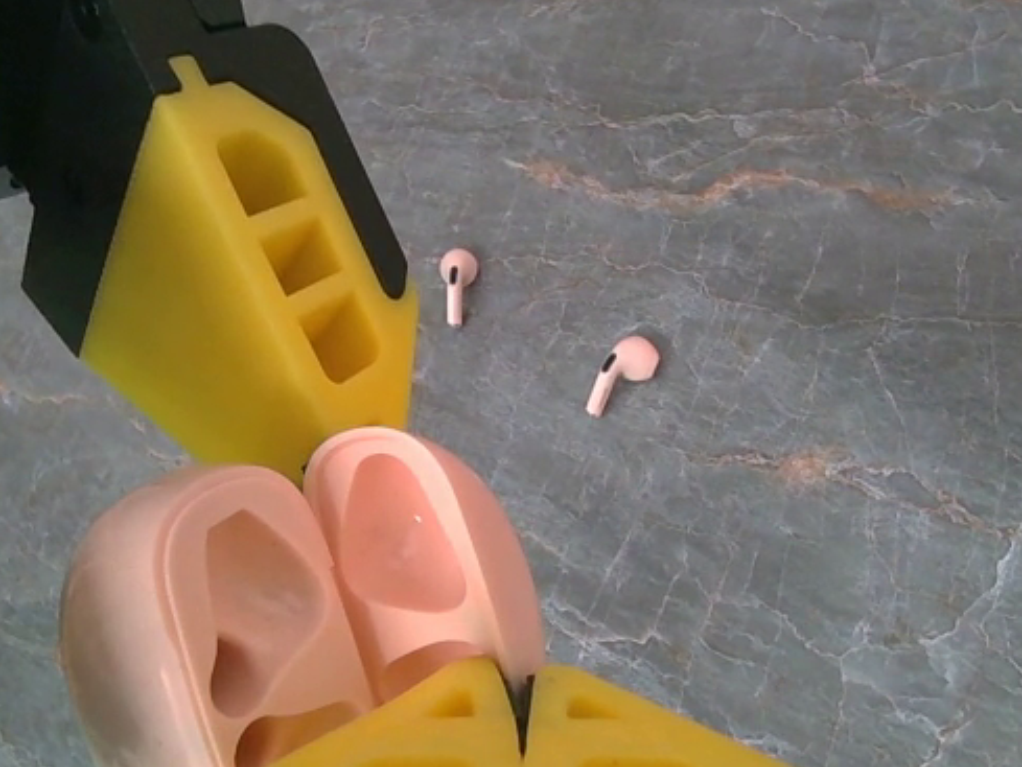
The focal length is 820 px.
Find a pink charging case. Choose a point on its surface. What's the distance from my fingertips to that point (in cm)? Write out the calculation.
Where the fingertips would meet: at (532, 708), depth ≈ 9.3 cm
Pink charging case: at (228, 628), depth ≈ 8.3 cm
Ahead = object depth - fingertip depth = 8.3 - 9.3 = -1.0 cm
Right of the fingertips ≈ -3.1 cm
Down from the fingertips ≈ -1.2 cm
Distance = √(ahead² + right² + down²) = √((-1.0)² + (-3.1)² + (-1.2)²) = 3.5 cm
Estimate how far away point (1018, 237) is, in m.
0.26
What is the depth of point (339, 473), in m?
0.09
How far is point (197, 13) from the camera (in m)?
0.10
